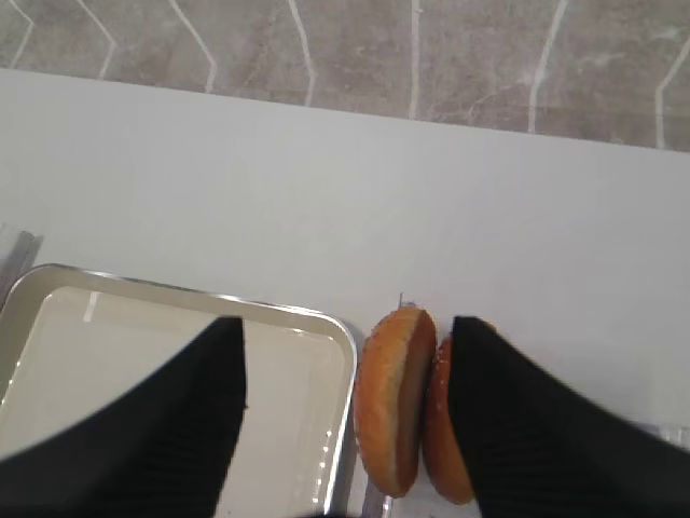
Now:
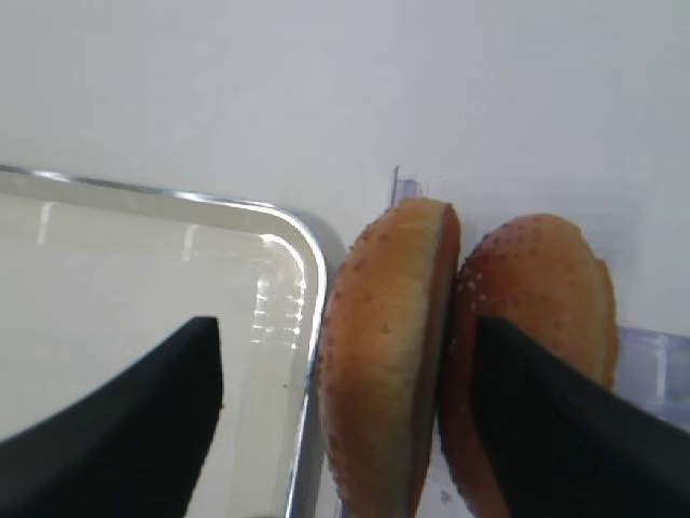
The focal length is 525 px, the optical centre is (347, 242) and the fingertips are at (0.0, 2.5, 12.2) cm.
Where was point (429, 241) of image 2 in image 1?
[410, 324]
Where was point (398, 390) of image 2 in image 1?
[391, 388]
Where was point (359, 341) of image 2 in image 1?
[374, 368]
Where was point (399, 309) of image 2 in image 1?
[394, 352]
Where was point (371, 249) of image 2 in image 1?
[382, 327]
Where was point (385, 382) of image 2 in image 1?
[385, 384]
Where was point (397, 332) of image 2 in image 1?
[392, 363]
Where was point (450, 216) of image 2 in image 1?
[424, 316]
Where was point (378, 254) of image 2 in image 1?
[385, 329]
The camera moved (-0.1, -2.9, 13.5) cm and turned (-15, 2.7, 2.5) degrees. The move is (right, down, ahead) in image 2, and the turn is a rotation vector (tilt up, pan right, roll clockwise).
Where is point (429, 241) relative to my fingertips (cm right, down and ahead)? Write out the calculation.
Same point in image 1: (410, 324)
Lens distortion: small
Without the rotation = (410, 324) rotated by (15, -2.7, -2.5) degrees = (385, 183)
Disparity in y = 183 - 241 = -58 px
Pixels from centre = 183 - 242 = -59 px
Depth = (focal length · move down - pixels from centre · move ahead) / disparity = (525 · (-2.9) - (-59) · 13.5) / (-58) = (-1522.5 - (-796.5)) / (-58) = -726 / (-58) = 12.5 cm
Right of the camera = (x - centre x) · depth / focal length = (429 - 347) · 12.5 / 525 = 2.0 cm
Down from the camera = (y - centre y) · depth / focal length = (241 - 242) · 12.5 / 525 = 0.0 cm
From the fingertips = (right, down, depth) - fingertips = (2.0, 0.0, 12.5) - (0.0, 2.5, 12.2) = (2.0, -2.5, 0.3) cm
Is that point where the fingertips would close? no
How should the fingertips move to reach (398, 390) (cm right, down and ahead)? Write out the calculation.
Same point in image 1: (391, 388)
Lens distortion: small
Without the rotation = (391, 388) rotated by (15, -2.7, -2.5) degrees = (368, 245)
Disparity in y = 245 - 390 = -145 px
Pixels from centre = 245 - 242 = 3 px
Depth = (focal length · move down - pixels from centre · move ahead) / disparity = (525 · (-2.9) - 3 · 13.5) / (-145) = (-1522.5 - 40.5) / (-145) = -1563 / (-145) = 10.8 cm
Right of the camera = (x - centre x) · depth / focal length = (398 - 347) · 10.8 / 525 = 1.0 cm
Down from the camera = (y - centre y) · depth / focal length = (390 - 242) · 10.8 / 525 = 3.0 cm
From the fingertips = (right, down, depth) - fingertips = (1.0, 3.0, 10.8) - (0.0, 2.5, 12.2) = (1.0, 0.5, -1.4) cm
Is that point where the fingertips would close? yes
